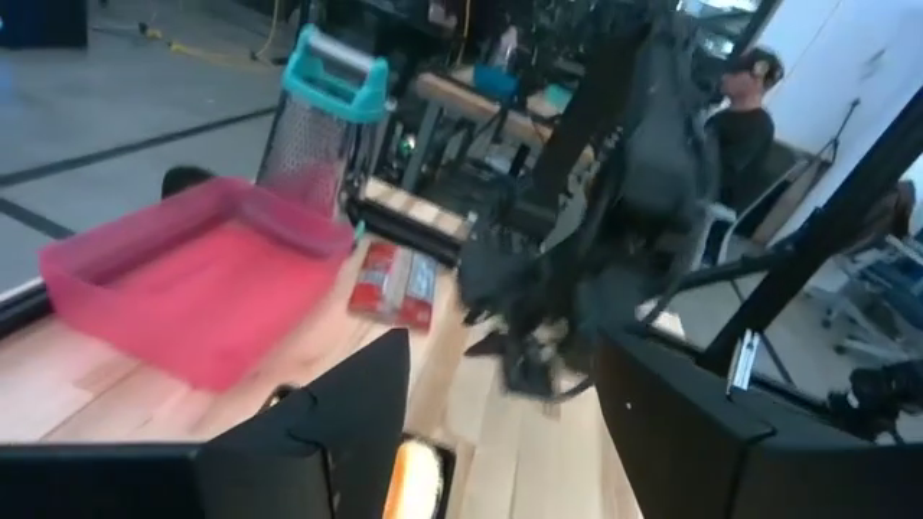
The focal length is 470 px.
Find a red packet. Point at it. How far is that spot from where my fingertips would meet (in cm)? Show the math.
Where the fingertips would meet: pixel (508, 346), depth ≈ 11.0 cm
Red packet: pixel (392, 296), depth ≈ 60.3 cm
Ahead = object depth - fingertip depth = 60.3 - 11.0 = 49.3 cm
Right of the fingertips ≈ -10.2 cm
Down from the fingertips ≈ 2.2 cm
Straight-line distance = √(ahead² + right² + down²) = √(49.3² + (-10.2)² + 2.2²) = 50.4 cm
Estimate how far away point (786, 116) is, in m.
4.171
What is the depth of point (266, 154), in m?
0.607
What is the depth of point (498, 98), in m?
2.139
